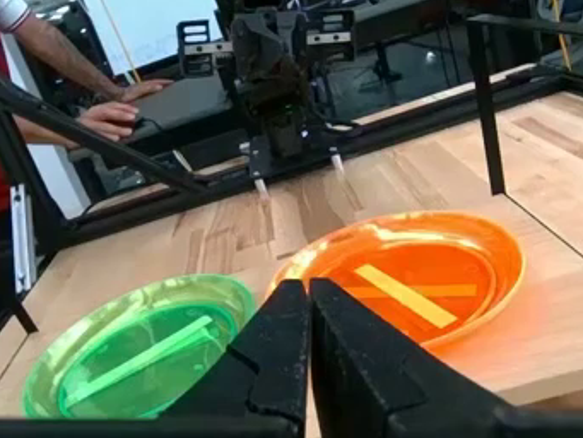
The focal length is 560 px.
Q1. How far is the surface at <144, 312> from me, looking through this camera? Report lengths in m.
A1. The depth is 0.417 metres.

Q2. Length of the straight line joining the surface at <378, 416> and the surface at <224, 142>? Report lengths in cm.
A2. My estimate is 108.2 centimetres.

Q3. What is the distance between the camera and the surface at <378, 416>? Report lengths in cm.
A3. It's about 6.3 centimetres away.

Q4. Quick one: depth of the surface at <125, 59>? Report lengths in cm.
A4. 344.6 centimetres, roughly.

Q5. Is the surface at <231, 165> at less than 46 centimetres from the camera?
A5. Nope.

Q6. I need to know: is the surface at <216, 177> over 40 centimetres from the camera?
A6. Yep.

